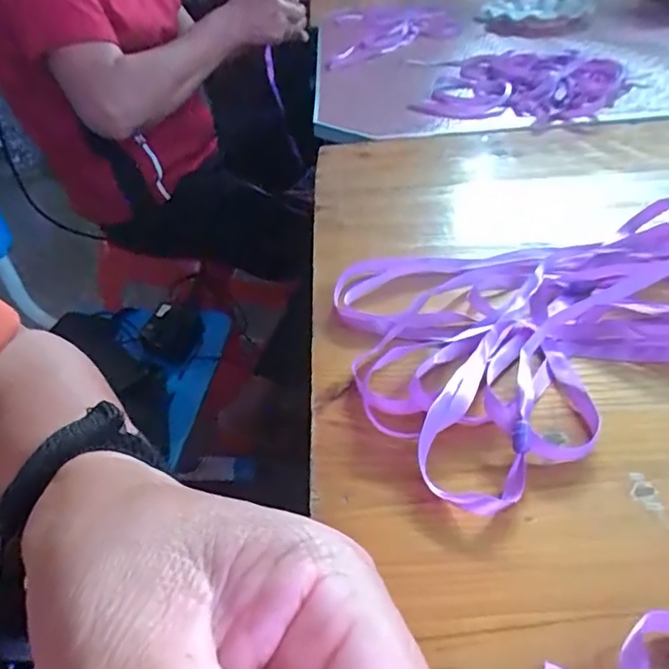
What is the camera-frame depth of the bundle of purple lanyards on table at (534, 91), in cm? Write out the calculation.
Edges: (434, 87), (631, 87)
Physical size across the line of sight ≈ 23.5 cm
Size in pixels = 631 - 434 = 197 px
Focal length ≈ 580 px
Distance = focal length × physical size / size in pixels = 580 × 23.5 / 197 = 69.2 cm
